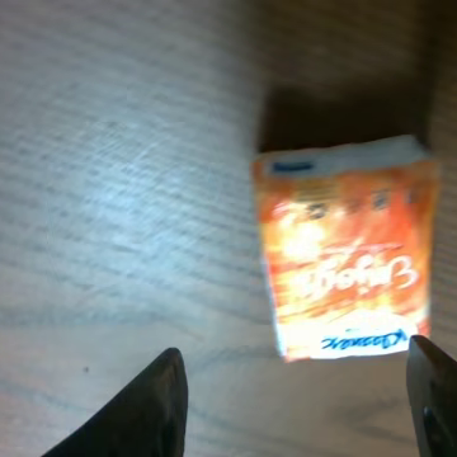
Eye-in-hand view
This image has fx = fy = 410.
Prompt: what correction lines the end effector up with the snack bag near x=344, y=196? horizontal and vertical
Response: 18 millimeters to the right and 26 millimeters up.

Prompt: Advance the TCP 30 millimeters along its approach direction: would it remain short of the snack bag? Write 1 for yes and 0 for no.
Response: 1

